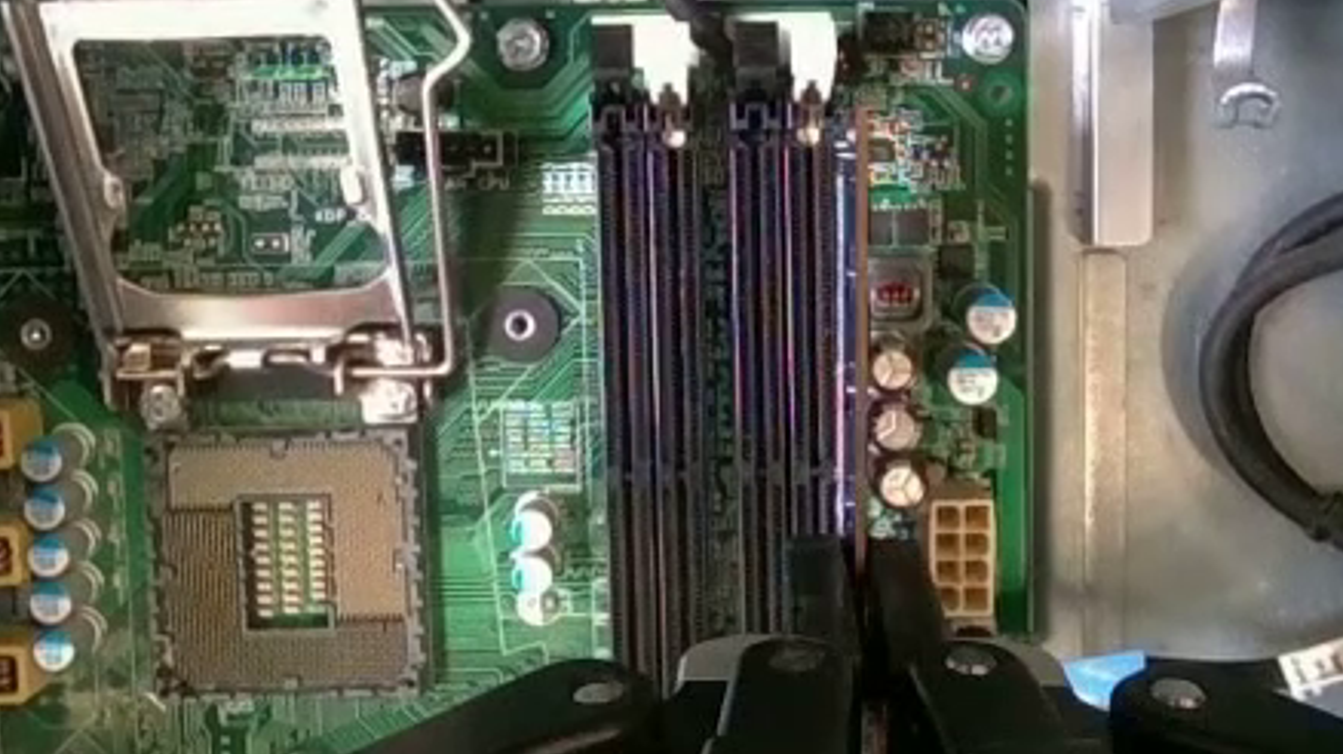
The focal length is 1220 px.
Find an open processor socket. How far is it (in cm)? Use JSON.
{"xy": [268, 562], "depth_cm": 19.0}
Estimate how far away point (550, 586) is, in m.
0.193
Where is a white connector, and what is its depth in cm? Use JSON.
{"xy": [961, 556], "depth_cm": 18.5}
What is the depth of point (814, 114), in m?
0.180
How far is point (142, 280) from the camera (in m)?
0.185
